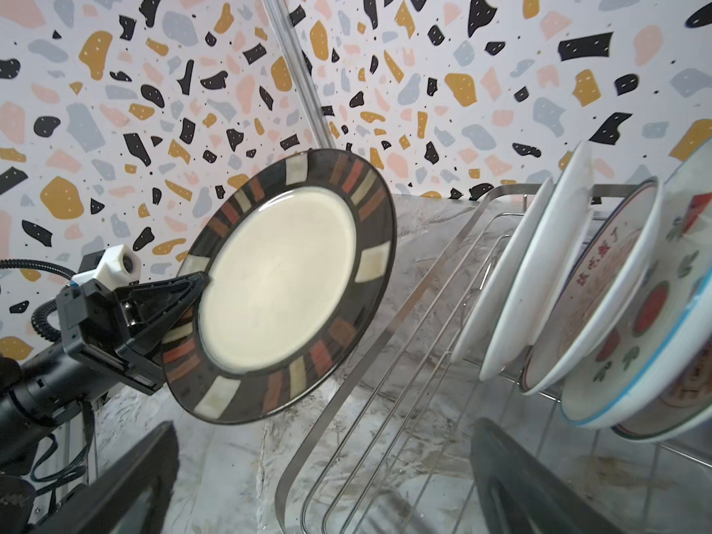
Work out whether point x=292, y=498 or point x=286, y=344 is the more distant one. Point x=292, y=498 is the more distant one.
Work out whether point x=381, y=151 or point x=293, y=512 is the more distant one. Point x=381, y=151 is the more distant one.
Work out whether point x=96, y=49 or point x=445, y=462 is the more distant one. Point x=96, y=49 is the more distant one.
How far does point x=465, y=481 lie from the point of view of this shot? 0.275 m.
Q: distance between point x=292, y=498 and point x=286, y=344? It comes to 0.200 m.
